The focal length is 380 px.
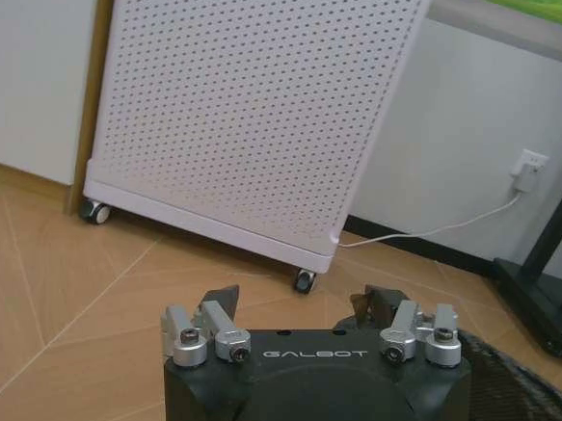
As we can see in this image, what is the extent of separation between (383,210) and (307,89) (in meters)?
0.669

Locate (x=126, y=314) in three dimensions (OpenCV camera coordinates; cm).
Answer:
(-25.0, 16.9, 61.4)

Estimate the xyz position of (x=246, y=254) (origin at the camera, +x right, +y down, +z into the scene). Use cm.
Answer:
(-8.4, 10.7, 91.8)

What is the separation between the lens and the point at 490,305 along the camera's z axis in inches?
42.98

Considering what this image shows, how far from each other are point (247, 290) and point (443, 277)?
2.300ft

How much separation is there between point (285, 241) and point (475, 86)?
2.546 ft

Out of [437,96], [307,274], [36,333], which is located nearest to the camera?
[36,333]

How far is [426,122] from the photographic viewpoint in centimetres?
116.0

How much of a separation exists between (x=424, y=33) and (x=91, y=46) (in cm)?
87.1

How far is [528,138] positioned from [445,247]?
1.374 feet

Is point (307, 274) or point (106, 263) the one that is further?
point (307, 274)

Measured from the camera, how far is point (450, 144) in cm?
117.2

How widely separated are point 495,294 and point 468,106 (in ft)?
1.927

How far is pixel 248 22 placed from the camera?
68.0 centimetres

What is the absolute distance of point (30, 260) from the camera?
2.177 feet

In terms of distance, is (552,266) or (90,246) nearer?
(90,246)

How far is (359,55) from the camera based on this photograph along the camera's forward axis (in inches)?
26.70

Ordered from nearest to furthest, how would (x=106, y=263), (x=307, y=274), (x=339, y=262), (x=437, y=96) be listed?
(x=106, y=263) < (x=307, y=274) < (x=339, y=262) < (x=437, y=96)

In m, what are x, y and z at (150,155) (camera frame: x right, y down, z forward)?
(-0.267, -0.113, 0.779)

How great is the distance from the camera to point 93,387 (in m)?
0.478

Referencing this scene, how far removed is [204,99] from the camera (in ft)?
2.400

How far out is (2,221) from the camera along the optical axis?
0.743m
